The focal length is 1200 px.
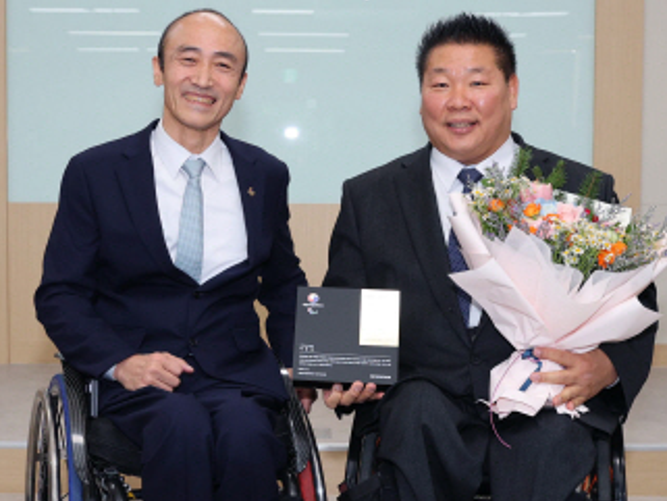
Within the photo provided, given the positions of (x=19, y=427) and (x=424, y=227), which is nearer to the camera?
(x=424, y=227)

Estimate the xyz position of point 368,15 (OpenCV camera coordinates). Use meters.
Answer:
(0.15, -1.01, 5.17)

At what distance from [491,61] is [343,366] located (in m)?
0.69

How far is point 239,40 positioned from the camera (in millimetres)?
2503

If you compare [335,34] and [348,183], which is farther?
[335,34]

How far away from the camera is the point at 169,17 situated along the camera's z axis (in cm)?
514

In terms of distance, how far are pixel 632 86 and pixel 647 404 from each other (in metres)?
1.48

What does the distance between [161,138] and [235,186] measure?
0.19 metres

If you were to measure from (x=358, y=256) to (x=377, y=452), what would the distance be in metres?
0.43

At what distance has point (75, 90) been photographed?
5.18m

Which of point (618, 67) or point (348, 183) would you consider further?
point (618, 67)

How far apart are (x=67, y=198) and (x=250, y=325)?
46 centimetres

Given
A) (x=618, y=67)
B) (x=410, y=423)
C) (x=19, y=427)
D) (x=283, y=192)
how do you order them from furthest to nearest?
1. (x=618, y=67)
2. (x=19, y=427)
3. (x=283, y=192)
4. (x=410, y=423)

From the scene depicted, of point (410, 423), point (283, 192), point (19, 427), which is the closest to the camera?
point (410, 423)

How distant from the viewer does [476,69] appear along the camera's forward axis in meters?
2.38

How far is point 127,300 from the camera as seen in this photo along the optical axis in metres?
2.44

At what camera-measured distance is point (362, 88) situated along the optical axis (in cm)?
521

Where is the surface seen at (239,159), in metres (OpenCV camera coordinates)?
(-0.20, -0.19, 2.56)

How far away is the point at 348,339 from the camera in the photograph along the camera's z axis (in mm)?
2179

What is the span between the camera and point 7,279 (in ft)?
17.1

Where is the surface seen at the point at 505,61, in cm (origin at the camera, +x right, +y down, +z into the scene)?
(34, -38, 241)

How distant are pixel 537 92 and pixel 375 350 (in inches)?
129

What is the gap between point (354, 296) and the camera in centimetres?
219
